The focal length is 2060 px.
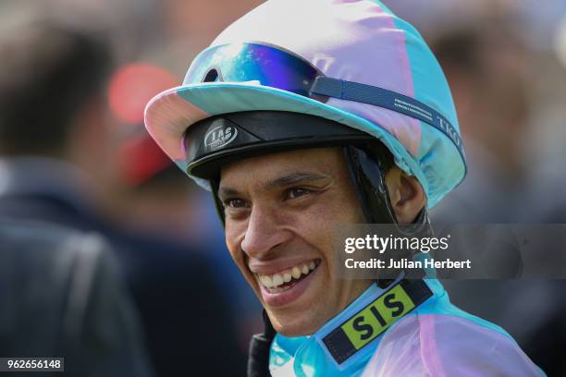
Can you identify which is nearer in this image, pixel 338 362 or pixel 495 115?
pixel 338 362

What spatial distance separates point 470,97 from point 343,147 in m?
5.52

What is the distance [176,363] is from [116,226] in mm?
648

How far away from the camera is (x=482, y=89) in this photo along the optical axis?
11.1m

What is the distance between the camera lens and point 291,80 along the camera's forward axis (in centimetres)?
554

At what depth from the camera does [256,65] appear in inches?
221

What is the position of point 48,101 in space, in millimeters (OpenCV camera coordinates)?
(-964, -359, 8453)

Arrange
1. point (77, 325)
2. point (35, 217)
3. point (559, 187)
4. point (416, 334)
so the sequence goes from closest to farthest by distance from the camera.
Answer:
point (416, 334), point (77, 325), point (35, 217), point (559, 187)

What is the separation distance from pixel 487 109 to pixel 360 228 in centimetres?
563

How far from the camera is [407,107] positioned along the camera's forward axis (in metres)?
5.66

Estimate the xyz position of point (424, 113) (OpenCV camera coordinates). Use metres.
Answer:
(0.40, -0.21, 5.74)

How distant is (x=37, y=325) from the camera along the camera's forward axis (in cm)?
667

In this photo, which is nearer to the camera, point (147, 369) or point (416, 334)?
point (416, 334)

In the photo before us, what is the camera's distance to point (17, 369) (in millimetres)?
6527

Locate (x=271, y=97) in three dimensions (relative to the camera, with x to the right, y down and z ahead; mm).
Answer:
(-31, -243, 5480)

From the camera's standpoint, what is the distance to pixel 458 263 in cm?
601

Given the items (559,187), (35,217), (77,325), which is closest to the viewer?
(77,325)

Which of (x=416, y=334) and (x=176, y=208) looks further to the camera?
(x=176, y=208)

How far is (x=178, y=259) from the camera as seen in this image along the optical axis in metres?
8.77

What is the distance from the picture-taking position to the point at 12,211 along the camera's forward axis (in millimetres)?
8008

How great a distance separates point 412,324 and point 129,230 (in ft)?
11.9

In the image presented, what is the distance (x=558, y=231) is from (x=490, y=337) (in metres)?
0.99

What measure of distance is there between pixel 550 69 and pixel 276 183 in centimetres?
719
